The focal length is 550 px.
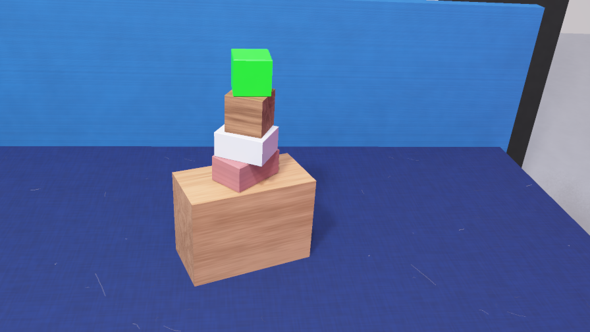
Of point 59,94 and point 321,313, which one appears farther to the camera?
point 59,94

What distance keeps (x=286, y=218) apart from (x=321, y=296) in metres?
0.08

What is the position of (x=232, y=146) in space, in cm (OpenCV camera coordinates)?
(-5.3, -1.6, 46.7)

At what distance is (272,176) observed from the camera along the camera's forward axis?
0.51 meters

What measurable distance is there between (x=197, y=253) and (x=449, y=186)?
350 mm

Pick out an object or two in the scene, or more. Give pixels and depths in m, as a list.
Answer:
- block (245, 146): 0.462 m
- cube (251, 72): 0.443 m

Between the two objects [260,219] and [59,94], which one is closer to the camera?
[260,219]

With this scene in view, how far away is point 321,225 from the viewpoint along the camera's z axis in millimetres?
591

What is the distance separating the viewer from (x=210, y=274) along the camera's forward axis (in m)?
0.49

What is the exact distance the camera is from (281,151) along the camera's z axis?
2.443 ft

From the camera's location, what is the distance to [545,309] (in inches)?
19.45

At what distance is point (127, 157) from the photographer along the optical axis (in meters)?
0.70

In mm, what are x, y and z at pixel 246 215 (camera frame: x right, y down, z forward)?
(-42, 44, 483)

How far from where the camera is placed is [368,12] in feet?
2.25

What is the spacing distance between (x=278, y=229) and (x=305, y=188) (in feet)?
0.15

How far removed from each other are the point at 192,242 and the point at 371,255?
0.18m

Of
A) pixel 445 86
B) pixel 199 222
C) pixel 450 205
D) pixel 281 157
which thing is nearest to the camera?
pixel 199 222

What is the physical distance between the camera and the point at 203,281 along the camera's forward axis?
495 millimetres
